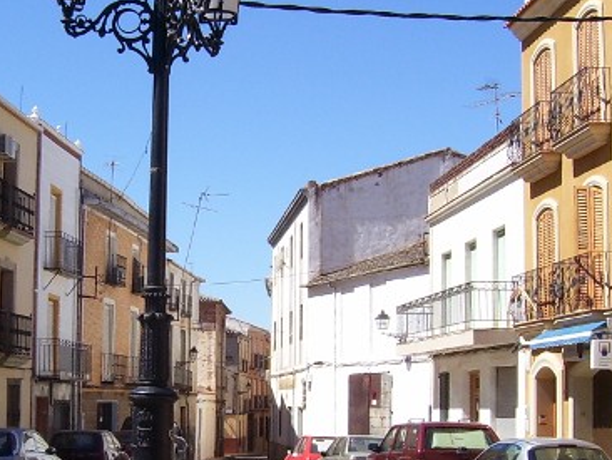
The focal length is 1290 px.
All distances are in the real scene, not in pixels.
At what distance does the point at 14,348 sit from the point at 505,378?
12716mm

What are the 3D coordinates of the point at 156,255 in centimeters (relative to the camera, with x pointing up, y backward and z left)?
(-18, -902, 105)

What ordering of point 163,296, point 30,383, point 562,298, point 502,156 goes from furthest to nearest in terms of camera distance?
point 30,383
point 502,156
point 562,298
point 163,296

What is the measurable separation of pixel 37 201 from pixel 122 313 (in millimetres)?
11558

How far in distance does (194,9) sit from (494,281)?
20.5 meters

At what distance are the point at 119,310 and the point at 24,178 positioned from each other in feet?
39.7

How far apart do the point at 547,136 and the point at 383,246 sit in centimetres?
2158

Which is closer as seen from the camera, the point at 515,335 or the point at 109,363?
the point at 515,335

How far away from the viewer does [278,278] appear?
60.1m

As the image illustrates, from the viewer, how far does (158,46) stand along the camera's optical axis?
9.39 meters

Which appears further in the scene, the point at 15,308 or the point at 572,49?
the point at 15,308

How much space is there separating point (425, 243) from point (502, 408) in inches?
406

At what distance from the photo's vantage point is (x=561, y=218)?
25952 mm

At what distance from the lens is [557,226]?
26119 mm

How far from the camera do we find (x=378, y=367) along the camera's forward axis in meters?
40.8

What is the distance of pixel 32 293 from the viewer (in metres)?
36.7

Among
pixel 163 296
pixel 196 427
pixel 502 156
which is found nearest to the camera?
pixel 163 296

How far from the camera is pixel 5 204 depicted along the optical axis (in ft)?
109

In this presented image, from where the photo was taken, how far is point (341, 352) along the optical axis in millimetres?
43501

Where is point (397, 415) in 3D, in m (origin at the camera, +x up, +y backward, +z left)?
(-5.50, -38.58, -2.68)

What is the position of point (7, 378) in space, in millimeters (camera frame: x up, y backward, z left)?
(-4067, -34504, 8130)

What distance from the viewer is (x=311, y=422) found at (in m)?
47.0
